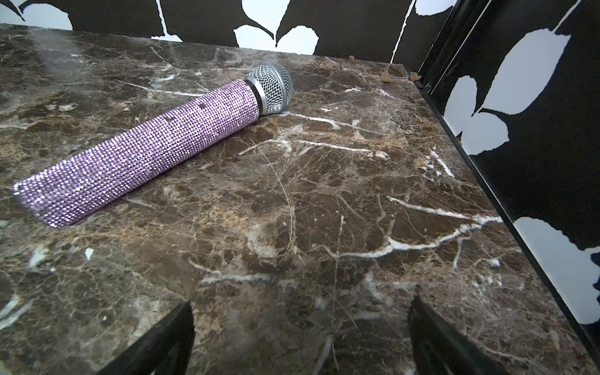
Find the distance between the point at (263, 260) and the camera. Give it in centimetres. 15.5 cm
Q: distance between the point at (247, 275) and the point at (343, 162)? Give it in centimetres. 13.9 cm
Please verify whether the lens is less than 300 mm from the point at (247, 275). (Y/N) Y
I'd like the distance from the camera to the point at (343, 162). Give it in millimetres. 220 mm
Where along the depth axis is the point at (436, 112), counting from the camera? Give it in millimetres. 304 mm
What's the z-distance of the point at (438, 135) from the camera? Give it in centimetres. 27.0 cm
